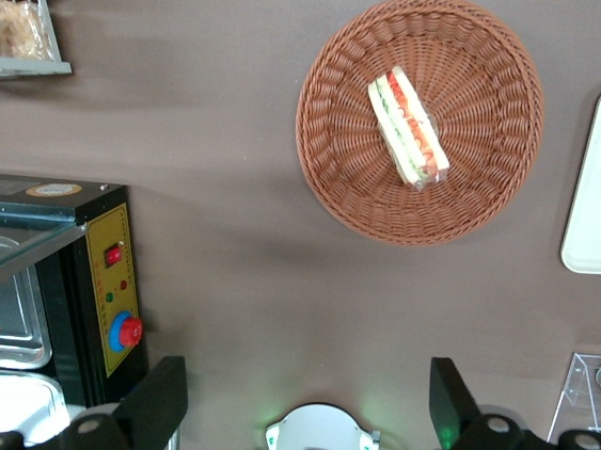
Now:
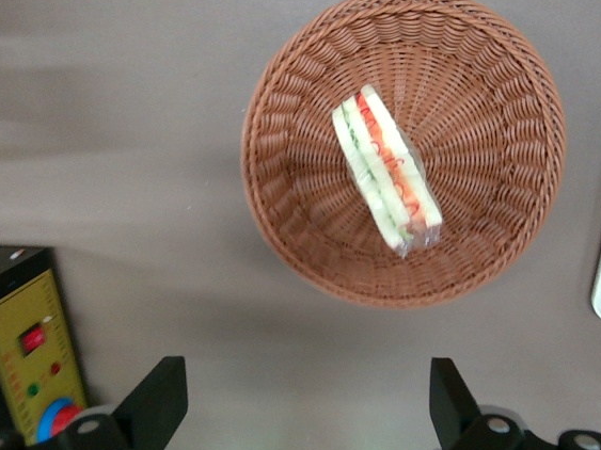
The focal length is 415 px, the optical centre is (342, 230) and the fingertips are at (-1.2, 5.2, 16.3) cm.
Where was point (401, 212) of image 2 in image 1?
[420, 158]
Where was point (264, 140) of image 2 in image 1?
[314, 104]
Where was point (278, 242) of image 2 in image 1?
[318, 185]
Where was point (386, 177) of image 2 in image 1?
[409, 133]
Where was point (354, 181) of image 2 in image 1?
[383, 138]
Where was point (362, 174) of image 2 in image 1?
[390, 131]
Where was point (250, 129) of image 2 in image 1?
[306, 93]
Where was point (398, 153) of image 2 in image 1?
[419, 116]
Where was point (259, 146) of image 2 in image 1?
[311, 108]
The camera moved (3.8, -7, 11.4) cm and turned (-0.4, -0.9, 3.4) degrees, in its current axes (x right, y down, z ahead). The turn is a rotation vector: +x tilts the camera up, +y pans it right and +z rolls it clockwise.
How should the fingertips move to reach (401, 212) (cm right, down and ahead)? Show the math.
Same point in image 1: (420, 158)
Lens distortion: small
Without the rotation = (420, 158) rotated by (0.4, 0.9, -3.4) degrees = (422, 150)
Disparity in y = 150 - 212 = -62 px
Pixels from centre = 150 - 230 = -80 px
Depth = (focal length × move down - pixels from centre × move ahead) / disparity = (415 × (-7) - (-80) × 11.4) / (-62) = (-2905 - (-912)) / (-62) = -1993 / (-62) = 32.1 cm
Right of the camera = (x - centre x) × depth / focal length = (401 - 342) × 32.1 / 415 = 4.6 cm
Down from the camera = (y - centre y) × depth / focal length = (212 - 230) × 32.1 / 415 = -1.4 cm
Offset = (right, down, depth) - fingertips = (4.6, -1.4, 32.1) - (-1.2, 5.2, 16.3) = (5.8, -6.6, 15.8) cm
Is that point where the fingertips would close? no
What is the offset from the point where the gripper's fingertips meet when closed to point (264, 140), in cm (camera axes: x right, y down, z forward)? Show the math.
Same point in image 1: (314, 104)
Lens distortion: small
Without the rotation = (314, 104) rotated by (0.4, 0.9, -3.4) degrees = (313, 103)
Disparity in x = 313 - 264 = 49 px
Pixels from centre = 313 - 342 = -29 px
Depth = (focal length × move right - pixels from centre × move ahead) / disparity = (415 × 3.8 - (-29) × 11.4) / 49 = (1577 - (-330.6)) / 49 = 1907.6 / 49 = 38.9 cm
Right of the camera = (x - centre x) × depth / focal length = (264 - 342) × 38.9 / 415 = -7.3 cm
Down from the camera = (y - centre y) × depth / focal length = (140 - 230) × 38.9 / 415 = -8.4 cm
Offset = (right, down, depth) - fingertips = (-7.3, -8.4, 38.9) - (-1.2, 5.2, 16.3) = (-6.1, -13.6, 22.6) cm
Is that point where the fingertips would close? no
